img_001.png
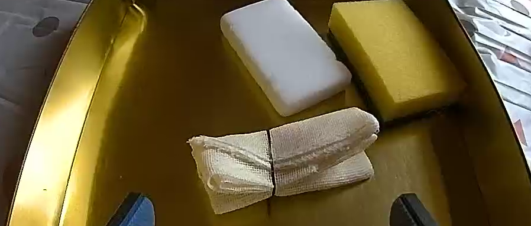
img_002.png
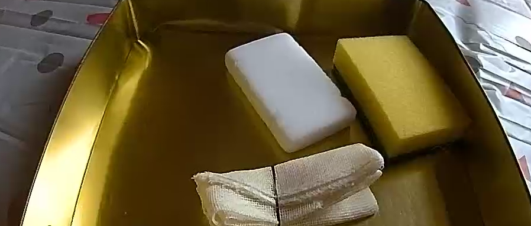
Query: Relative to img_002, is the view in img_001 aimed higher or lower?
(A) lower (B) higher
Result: A
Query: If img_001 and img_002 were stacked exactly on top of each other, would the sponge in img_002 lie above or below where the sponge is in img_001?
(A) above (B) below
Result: B
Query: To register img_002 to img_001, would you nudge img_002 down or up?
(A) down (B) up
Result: B
